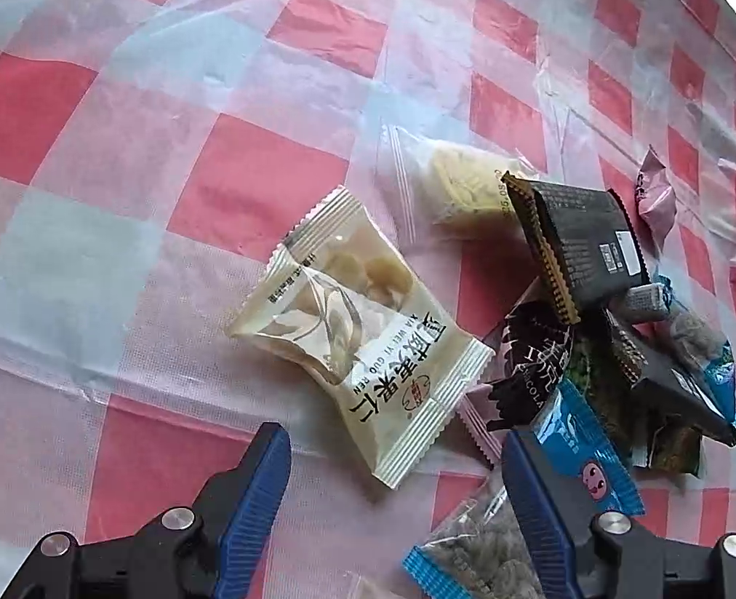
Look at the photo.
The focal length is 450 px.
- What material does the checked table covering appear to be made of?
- Thin plastic sheeting
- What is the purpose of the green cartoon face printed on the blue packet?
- The cartoon face on the blue packet is pink, not green, and it appears to be decorative.
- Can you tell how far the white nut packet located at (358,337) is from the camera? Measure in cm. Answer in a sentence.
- The camera is separated from the white nut packet located at (358,337) by 13.5 cm.
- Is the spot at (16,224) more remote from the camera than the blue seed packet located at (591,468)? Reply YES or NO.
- NO
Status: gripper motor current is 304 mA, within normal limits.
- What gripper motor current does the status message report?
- 304 mA
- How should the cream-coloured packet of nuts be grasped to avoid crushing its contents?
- Gently, by a sealed end
